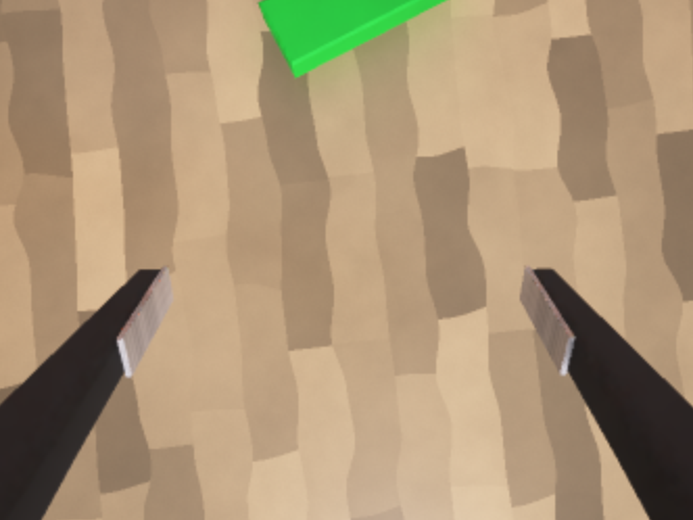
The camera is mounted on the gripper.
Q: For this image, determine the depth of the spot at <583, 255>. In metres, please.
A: 0.253 metres
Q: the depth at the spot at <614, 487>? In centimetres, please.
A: 26.3 centimetres
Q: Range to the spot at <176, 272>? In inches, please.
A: 9.8 inches
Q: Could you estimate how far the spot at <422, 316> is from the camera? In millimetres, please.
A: 254 millimetres
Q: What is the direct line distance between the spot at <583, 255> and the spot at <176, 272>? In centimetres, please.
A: 20.8 centimetres
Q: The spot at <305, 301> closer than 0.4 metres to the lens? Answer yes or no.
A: yes
